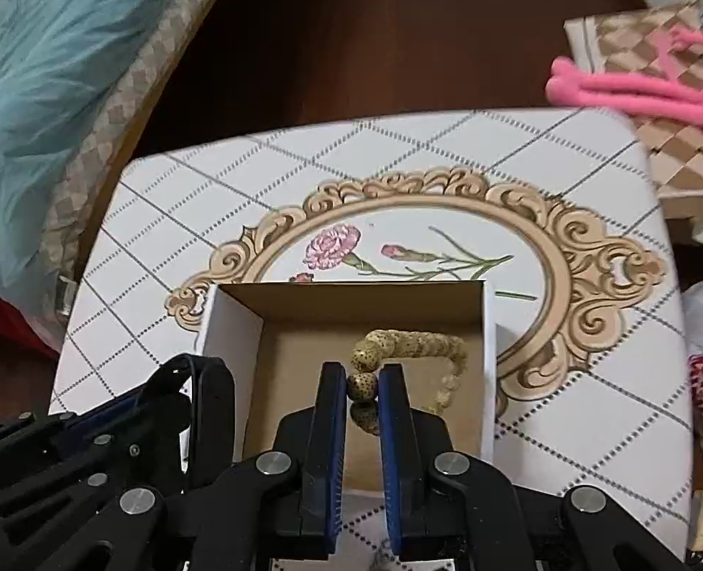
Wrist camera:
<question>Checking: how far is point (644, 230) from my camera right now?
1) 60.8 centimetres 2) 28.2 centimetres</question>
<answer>2) 28.2 centimetres</answer>
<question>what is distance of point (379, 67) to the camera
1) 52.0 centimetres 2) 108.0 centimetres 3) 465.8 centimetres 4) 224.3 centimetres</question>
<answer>2) 108.0 centimetres</answer>
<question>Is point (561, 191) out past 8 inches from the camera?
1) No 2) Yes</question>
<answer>2) Yes</answer>
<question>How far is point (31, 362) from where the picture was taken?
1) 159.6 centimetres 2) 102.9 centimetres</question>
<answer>2) 102.9 centimetres</answer>
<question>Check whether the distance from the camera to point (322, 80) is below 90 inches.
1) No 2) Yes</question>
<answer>2) Yes</answer>
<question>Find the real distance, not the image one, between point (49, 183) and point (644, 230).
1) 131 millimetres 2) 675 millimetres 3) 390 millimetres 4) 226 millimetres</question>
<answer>2) 675 millimetres</answer>
